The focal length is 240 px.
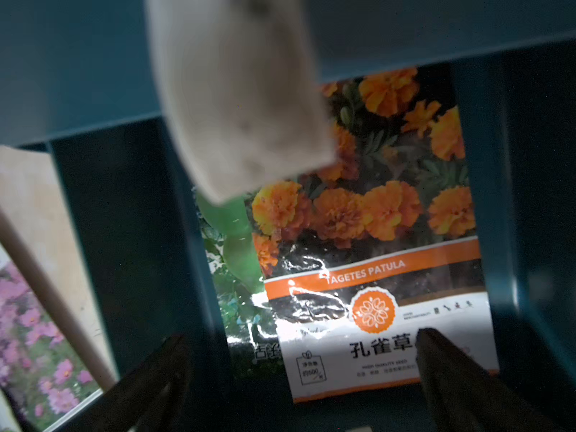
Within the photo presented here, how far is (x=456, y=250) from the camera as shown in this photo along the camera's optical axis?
12.0cm

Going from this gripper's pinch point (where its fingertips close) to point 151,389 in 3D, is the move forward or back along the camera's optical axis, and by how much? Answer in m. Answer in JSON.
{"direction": "back", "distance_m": 0.020}

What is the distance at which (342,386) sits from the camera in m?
0.140

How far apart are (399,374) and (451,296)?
5.0cm

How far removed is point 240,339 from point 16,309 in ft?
0.564

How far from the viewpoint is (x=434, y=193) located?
0.119 m

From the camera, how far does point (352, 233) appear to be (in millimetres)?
128

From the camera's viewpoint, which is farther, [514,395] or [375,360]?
[375,360]

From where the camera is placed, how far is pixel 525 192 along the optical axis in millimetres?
109

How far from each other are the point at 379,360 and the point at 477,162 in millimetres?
111

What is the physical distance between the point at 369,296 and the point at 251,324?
7.2 cm

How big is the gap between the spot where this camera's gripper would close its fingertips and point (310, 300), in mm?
42

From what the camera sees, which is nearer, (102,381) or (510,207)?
(510,207)

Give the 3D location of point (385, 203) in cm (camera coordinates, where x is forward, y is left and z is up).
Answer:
(12.3, -5.1, 0.6)

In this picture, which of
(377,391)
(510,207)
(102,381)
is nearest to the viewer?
(510,207)

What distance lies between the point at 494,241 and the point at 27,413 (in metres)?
0.335

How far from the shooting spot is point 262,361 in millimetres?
150

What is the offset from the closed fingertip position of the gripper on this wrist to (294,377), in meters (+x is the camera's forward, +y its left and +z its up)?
(0.049, 0.001, -0.040)

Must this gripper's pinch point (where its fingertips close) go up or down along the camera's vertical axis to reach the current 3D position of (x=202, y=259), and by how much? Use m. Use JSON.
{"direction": "up", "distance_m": 0.025}

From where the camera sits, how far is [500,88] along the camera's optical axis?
0.110 meters

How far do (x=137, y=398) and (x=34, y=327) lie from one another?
186mm

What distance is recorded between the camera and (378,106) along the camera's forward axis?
0.118 meters

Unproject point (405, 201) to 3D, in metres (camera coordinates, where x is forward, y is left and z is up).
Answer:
(0.121, -0.061, 0.007)

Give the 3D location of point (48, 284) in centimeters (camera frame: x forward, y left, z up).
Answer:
(18.4, 17.2, -4.6)

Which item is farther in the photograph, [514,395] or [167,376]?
[167,376]

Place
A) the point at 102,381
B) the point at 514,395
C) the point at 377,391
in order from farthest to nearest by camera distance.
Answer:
the point at 102,381 → the point at 377,391 → the point at 514,395

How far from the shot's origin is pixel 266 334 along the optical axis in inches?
5.84
